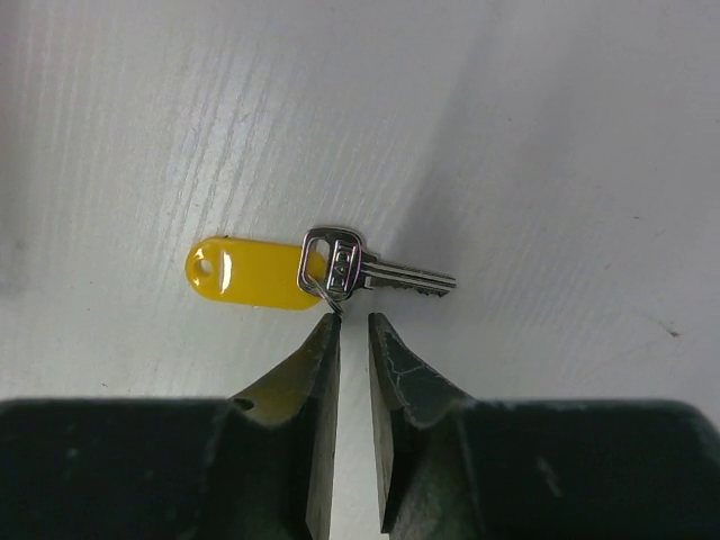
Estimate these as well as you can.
**With zero at the image's left edge, would a horizontal ruler reading at the silver key at [356, 269] exceed one at the yellow tag at [239, 270]?**
yes

**Would light from a torch held at the yellow tag at [239, 270] have to travel right or left across the picture to reach the silver key at [356, 269]?**
right

